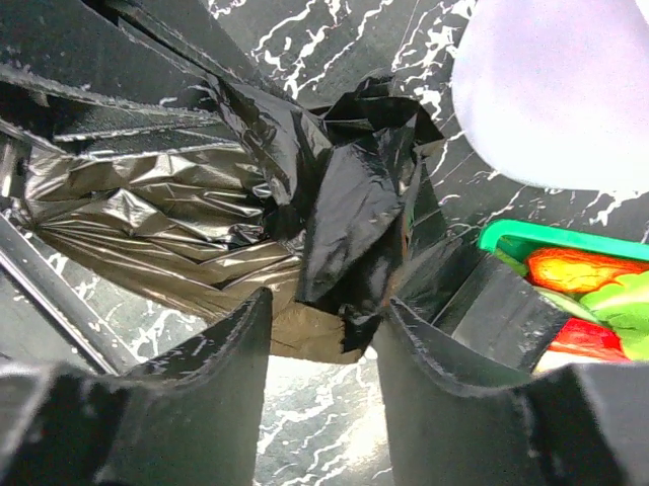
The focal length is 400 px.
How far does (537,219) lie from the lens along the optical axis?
0.367 metres

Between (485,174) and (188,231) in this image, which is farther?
(485,174)

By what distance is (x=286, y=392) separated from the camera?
39.6cm

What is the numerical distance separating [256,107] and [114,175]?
70 mm

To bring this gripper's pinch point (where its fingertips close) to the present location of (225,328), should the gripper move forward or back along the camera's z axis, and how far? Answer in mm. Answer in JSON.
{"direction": "back", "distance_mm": 49}

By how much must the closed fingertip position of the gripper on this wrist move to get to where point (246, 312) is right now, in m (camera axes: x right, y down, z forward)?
(-0.021, -0.001, -0.038)

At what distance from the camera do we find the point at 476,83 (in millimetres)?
286

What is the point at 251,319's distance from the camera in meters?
0.110

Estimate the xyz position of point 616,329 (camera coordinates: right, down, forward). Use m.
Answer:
(0.224, 0.064, 0.306)

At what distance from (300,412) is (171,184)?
1.042 ft

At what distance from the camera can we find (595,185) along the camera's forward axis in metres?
0.264

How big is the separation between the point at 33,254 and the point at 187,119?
0.404 m

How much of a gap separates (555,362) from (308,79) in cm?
33.3

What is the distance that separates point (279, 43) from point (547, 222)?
0.985 feet

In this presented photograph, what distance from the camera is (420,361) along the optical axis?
0.081 meters

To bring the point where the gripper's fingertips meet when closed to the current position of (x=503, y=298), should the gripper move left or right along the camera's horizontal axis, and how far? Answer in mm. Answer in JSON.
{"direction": "right", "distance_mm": 137}

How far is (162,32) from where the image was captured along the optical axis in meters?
0.092

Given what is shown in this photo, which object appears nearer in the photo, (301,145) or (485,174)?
(301,145)

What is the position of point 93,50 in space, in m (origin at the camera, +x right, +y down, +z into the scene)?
(-0.046, -0.039, 0.077)

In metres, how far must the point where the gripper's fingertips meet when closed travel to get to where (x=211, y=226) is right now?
0.051

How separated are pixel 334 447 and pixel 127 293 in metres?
0.260

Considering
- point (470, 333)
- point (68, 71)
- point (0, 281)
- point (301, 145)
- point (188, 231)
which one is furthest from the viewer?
point (0, 281)

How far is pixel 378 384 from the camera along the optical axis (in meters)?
0.075

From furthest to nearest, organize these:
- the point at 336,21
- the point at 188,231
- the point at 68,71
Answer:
the point at 336,21
the point at 188,231
the point at 68,71

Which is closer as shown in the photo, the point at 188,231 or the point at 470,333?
the point at 188,231

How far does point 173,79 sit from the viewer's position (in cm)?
9.4

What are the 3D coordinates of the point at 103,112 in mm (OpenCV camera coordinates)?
(-60, -36, 104)
